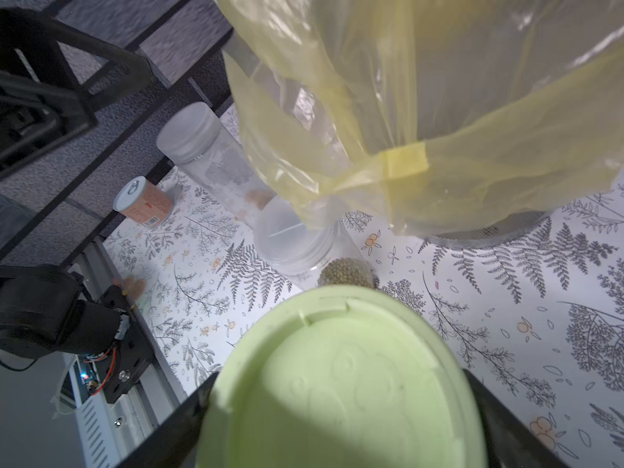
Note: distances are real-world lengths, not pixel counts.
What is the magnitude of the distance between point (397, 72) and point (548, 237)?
236mm

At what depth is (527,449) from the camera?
0.182 ft

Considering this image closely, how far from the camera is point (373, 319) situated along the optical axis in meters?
0.090

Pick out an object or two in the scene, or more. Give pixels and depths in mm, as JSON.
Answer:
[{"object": "pale green lid", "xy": [340, 377], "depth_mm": 84}]

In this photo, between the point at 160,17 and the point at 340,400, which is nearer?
the point at 340,400

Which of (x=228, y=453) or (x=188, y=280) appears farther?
(x=188, y=280)

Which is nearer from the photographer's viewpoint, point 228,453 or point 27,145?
point 228,453

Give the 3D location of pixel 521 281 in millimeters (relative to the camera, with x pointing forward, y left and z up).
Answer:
(217, -188, -40)

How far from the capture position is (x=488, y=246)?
0.794 ft

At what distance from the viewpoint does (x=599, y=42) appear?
0.081 metres

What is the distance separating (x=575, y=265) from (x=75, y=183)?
81.7 cm

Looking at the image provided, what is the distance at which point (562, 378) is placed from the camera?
0.576ft

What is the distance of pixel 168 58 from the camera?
0.618 metres

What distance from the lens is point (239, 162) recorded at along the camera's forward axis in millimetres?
264

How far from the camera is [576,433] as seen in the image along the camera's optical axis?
0.524 ft

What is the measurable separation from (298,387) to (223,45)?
2.626ft

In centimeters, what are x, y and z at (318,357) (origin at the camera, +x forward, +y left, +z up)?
(8.8, -0.3, -3.9)
